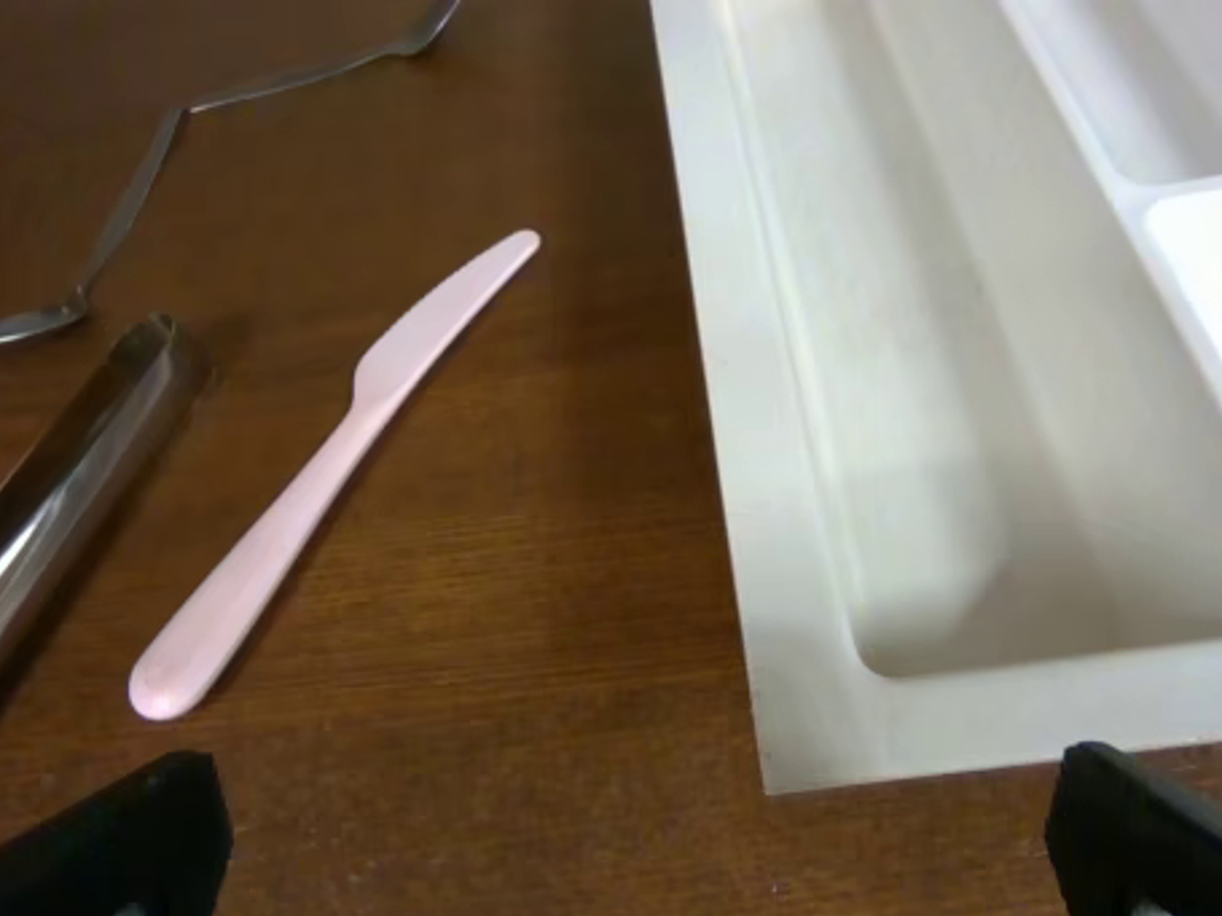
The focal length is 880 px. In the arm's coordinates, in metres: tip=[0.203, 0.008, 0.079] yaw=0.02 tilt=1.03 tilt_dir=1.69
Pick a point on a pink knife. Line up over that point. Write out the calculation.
Pink knife: pixel (197, 643)
Going straight down, the gripper lands at: (713, 902)
Gap right in the picture ≈ -0.128 m
Gap up in the picture ≈ 0.060 m
Picture right, in the arm's axes = (cos(yaw), sin(yaw)) = (cos(0.02), sin(0.02)) = (1.000, 0.020)
Picture up, in the arm's axes = (-sin(yaw), cos(yaw)) = (-0.020, 1.000)
Move = gap right × picture right + gap up × picture up = -0.128 × (1.000, 0.020) + 0.060 × (-0.020, 1.000) = (-0.129, 0.057) m
New position = tip + move = (0.203, 0.008) + (-0.129, 0.057) = (0.074, 0.065) m
Length of the move = √((-0.129)² + 0.057²) = 0.141 m
Lined up already (within 0.02 m)? 0.141 ≥ 0.02, so no
